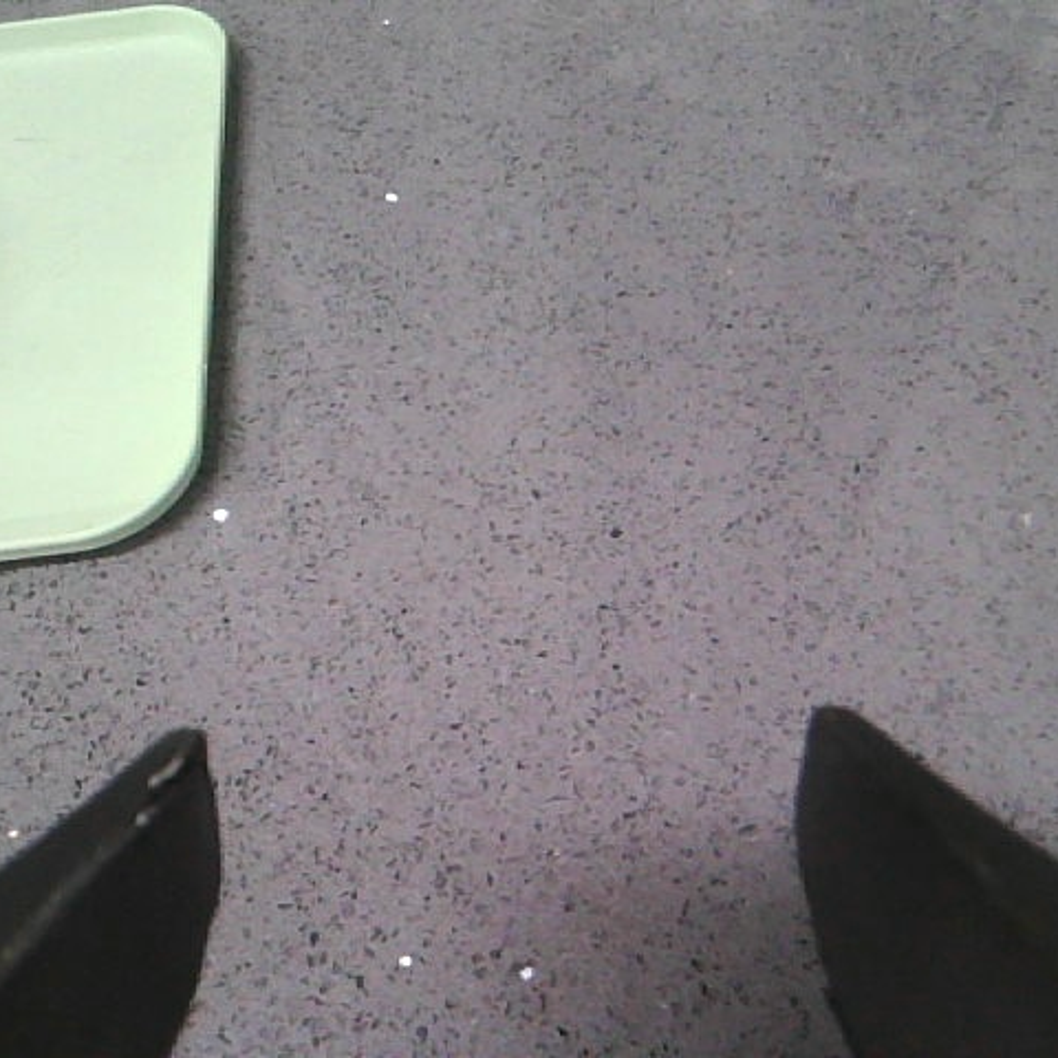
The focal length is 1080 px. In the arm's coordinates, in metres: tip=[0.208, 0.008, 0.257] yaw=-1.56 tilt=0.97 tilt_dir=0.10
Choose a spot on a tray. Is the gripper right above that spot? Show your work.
Tray: pixel (25, 265)
Going straight down, the gripper lands at: (616, 1040)
Error right in the image ≈ -0.193 m
Error up in the image ≈ 0.253 m
Image right, in the arm's axes = (cos(yaw), sin(yaw)) = (cos(-1.56), sin(-1.56)) = (0.011, -1.000)
Image up, in the arm's axes = (-sin(yaw), cos(yaw)) = (1.000, 0.011)
Move = error right × image right + error up × image up = -0.193 × (0.011, -1.000) + 0.253 × (1.000, 0.011) = (0.251, 0.196) m
Goal = tip + move = (0.208, 0.008) + (0.251, 0.196) = (0.459, 0.204) m
Length of the move = √(0.251² + 0.196²) = 0.318 m
Lined up (within 0.02 m)? 0.318 ≥ 0.02, so no
